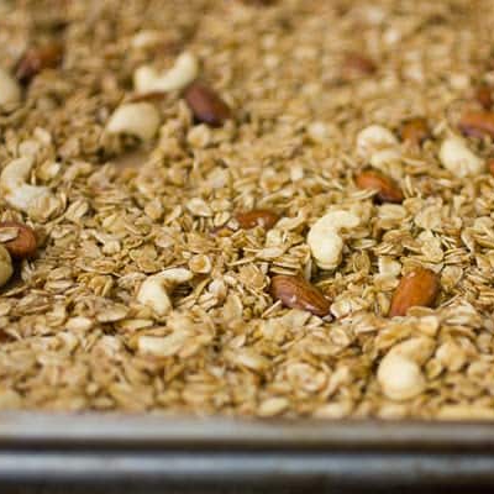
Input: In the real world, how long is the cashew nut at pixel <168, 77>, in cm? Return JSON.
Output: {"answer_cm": 2.3}
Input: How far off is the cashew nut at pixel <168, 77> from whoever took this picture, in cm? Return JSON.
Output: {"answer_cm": 47.1}
